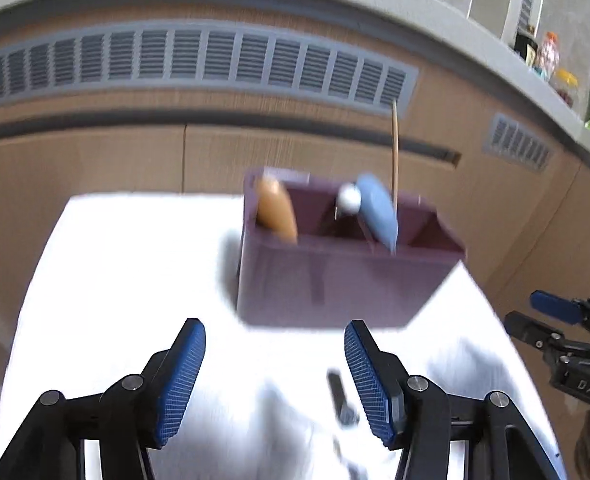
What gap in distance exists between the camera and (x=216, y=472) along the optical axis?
0.15 metres

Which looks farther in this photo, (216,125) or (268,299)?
(216,125)

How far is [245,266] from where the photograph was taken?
0.688ft

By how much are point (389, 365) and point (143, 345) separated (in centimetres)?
20.2

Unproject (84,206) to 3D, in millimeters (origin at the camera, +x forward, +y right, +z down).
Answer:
(311, -271, -45)

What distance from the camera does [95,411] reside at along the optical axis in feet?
0.19

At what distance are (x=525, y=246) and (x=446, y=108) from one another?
1.781ft

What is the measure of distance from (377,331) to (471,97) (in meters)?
0.39

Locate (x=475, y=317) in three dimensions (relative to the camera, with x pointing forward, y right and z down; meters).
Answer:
(0.321, 0.233, 0.097)

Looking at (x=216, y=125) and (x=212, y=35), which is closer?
(x=212, y=35)

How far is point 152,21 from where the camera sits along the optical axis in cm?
22.8

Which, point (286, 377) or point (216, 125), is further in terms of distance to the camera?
point (216, 125)

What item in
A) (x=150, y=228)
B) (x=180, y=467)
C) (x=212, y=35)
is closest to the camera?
(x=180, y=467)

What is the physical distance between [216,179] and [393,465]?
14.91 inches

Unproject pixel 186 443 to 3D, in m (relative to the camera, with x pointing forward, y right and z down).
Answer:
(0.159, -0.072, 0.140)

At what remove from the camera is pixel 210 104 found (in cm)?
31.3

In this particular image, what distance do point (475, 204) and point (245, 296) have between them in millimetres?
539

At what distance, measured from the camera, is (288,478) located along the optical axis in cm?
15.6

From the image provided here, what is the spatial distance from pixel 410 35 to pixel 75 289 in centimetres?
48.5

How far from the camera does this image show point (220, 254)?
308 mm

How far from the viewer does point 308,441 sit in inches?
7.14

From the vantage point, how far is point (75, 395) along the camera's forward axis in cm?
15.4

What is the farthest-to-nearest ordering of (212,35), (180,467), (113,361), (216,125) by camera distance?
1. (216,125)
2. (212,35)
3. (113,361)
4. (180,467)
